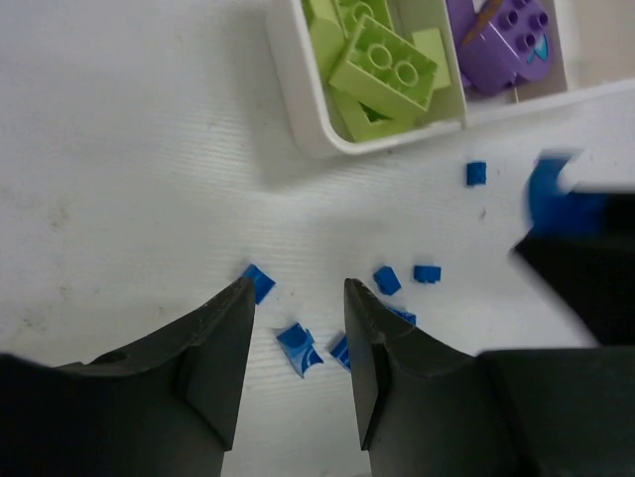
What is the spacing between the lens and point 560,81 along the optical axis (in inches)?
9.69

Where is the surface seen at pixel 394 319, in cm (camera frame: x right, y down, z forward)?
(1.9, 1.9, 10.0)

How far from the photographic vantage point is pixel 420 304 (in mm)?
258

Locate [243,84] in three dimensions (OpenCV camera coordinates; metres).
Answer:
(-0.041, -0.086, 0.209)

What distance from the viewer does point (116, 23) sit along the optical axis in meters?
0.185

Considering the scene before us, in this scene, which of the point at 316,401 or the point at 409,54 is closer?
the point at 409,54

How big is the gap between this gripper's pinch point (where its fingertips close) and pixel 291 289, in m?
0.076

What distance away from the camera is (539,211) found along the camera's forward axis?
5.29 inches

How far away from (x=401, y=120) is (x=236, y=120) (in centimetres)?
8.8

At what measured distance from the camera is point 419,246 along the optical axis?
25.6 cm

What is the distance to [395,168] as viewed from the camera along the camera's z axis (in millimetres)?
247

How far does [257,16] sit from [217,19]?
0.022 metres

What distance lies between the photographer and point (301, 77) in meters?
0.171

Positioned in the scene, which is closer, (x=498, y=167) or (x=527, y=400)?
(x=527, y=400)

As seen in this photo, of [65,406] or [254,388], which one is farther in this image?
[254,388]

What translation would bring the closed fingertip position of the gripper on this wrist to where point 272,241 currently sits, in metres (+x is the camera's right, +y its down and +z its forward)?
(-0.021, -0.017, 0.069)

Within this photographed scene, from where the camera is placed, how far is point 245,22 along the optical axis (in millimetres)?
208

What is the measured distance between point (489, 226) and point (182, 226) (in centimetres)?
20.9

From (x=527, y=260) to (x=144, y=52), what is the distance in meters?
0.196

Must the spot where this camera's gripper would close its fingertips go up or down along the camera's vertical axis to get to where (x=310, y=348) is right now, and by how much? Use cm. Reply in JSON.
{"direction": "down", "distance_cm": 4.4}

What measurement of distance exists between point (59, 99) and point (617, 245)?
8.97 inches

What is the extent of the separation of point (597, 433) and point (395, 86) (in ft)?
0.617

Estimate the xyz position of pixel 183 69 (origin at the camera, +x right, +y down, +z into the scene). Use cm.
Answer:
(-7.0, -8.9, 19.7)

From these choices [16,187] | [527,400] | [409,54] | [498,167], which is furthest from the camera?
[498,167]

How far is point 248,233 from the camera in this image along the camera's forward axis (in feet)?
0.700

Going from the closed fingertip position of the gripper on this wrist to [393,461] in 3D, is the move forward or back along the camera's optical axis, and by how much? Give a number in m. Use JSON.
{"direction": "back", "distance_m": 0.075}

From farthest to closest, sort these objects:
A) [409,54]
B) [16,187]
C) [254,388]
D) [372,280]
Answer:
1. [372,280]
2. [254,388]
3. [409,54]
4. [16,187]
